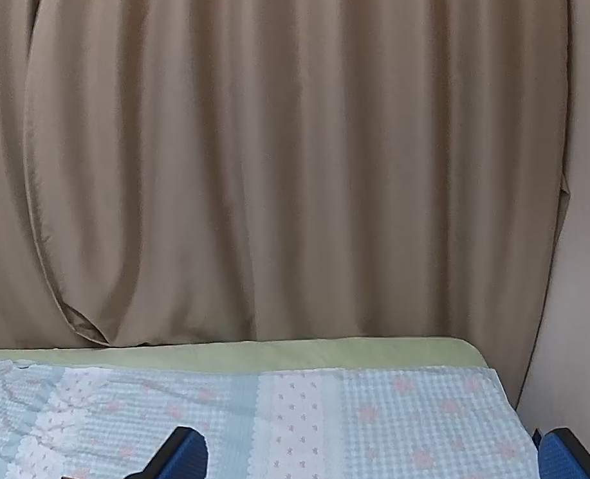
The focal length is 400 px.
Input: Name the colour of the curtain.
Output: Brown
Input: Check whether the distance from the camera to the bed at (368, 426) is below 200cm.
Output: Yes
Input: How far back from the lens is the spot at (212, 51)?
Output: 82.9cm
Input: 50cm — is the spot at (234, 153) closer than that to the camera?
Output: No
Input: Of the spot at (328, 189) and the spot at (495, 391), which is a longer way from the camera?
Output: The spot at (328, 189)
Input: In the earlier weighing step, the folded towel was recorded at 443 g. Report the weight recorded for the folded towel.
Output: The folded towel was recorded at 443 g.
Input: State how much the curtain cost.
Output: Can't tell from the photo
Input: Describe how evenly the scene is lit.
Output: Fairly even, soft indoor light
